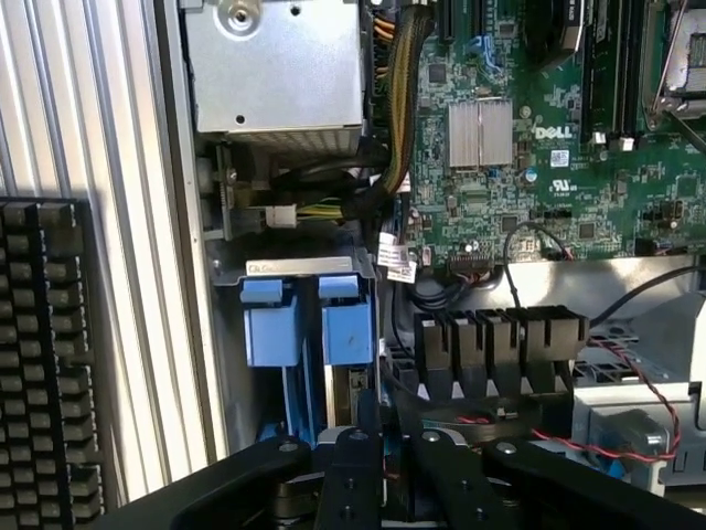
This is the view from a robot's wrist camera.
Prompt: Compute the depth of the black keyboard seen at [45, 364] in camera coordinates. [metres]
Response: About 0.325 m.

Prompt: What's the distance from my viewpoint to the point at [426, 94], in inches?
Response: About 11.9 in.

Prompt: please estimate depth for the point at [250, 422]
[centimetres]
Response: About 22.9 cm.

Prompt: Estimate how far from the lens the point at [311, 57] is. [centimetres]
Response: About 15.9 cm.

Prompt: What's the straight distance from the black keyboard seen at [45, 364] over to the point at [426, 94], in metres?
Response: About 0.345 m.

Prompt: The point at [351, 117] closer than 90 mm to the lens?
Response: No.

